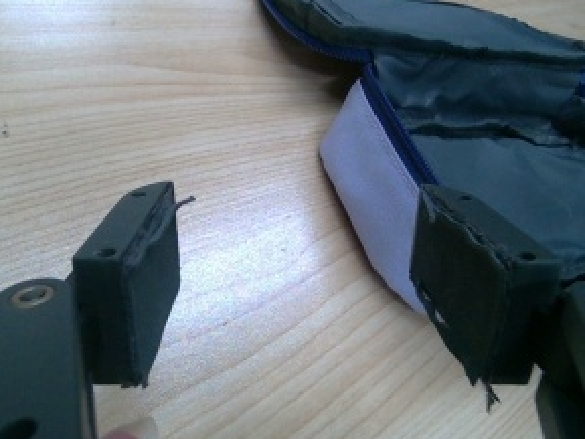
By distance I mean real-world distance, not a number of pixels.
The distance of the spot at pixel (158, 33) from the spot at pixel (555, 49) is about twenty-three centimetres.
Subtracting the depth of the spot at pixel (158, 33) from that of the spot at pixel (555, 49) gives six centimetres.
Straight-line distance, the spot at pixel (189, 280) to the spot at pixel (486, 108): twenty centimetres.
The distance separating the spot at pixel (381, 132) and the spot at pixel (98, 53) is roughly thirteen centimetres.
